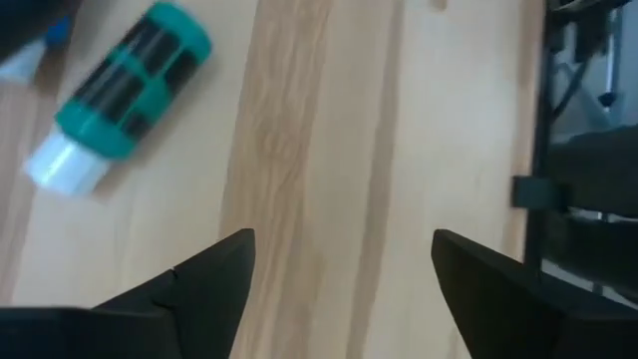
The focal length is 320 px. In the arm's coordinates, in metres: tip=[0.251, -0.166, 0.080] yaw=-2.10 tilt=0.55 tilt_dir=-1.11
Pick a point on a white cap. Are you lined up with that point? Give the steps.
White cap: pixel (65, 168)
Going straight down, the gripper lands at: (290, 229)
Offset right in the image: about -0.106 m
Offset up in the image: about 0.029 m
Image right, in the arm's axes = (cos(yaw), sin(yaw)) = (cos(-2.10), sin(-2.10)) = (-0.505, -0.863)
Image up, in the arm's axes = (-sin(yaw), cos(yaw)) = (0.863, -0.505)
Move = offset right * image right + offset up * image up = -0.106 * (-0.505, -0.863) + 0.029 * (0.863, -0.505) = (0.079, 0.077) m
New position = tip + move = (0.251, -0.166) + (0.079, 0.077) = (0.330, -0.089) m
Length of the move = sqrt(0.079^2 + 0.077^2) = 0.110 m
Lined up (within 0.02 m)? 0.110 >= 0.02, so no
